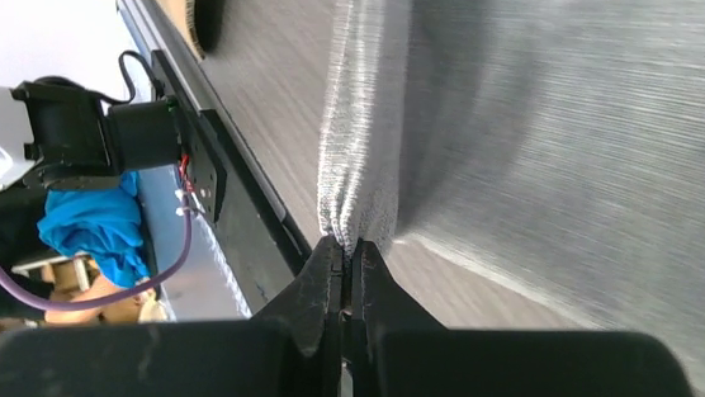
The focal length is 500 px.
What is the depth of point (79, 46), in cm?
68.2
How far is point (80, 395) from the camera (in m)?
0.03
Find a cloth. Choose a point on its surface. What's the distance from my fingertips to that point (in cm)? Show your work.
Where the fingertips would meet: pixel (351, 248), depth ≈ 14.9 cm
Cloth: pixel (98, 223), depth ≈ 81.0 cm
Ahead = object depth - fingertip depth = 81.0 - 14.9 = 66.1 cm
Right of the fingertips ≈ -42.8 cm
Down from the fingertips ≈ 4.0 cm
Distance = sqrt(ahead^2 + right^2 + down^2) = sqrt(66.1^2 + (-42.8)^2 + 4.0^2) = 78.8 cm
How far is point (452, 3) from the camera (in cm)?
16.6
